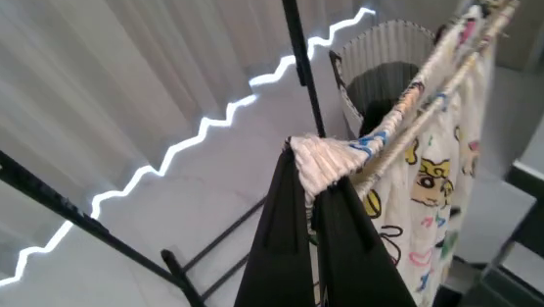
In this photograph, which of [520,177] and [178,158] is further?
[178,158]

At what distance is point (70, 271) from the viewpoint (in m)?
1.29

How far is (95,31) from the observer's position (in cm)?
105.0

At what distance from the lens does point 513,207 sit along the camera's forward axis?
1.02 m

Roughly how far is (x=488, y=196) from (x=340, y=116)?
683 millimetres

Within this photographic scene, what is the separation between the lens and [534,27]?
1.26 meters

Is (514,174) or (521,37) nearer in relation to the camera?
(514,174)

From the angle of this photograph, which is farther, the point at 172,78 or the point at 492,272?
the point at 172,78

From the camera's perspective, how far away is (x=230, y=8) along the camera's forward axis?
134.9 cm

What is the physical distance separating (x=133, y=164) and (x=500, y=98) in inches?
64.23

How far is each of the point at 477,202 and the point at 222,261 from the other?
3.024 ft

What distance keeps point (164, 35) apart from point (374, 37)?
30.30 inches

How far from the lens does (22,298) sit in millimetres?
1247

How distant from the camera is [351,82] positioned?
1154 mm

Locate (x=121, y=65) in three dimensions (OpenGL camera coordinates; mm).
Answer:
(-541, 317, -1165)

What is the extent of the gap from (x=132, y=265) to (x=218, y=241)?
36.2cm

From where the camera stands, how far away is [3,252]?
1.24 meters

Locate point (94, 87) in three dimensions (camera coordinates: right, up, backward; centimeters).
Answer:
(-63.4, 23.4, -115.1)

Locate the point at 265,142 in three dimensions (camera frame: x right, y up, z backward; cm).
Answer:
(-2.8, 4.9, -149.9)

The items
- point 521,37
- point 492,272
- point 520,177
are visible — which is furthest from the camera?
point 521,37

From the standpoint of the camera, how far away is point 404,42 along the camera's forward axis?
1.10m

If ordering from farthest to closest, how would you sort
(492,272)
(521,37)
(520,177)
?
1. (521,37)
2. (520,177)
3. (492,272)

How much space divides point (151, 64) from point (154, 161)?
0.48 meters
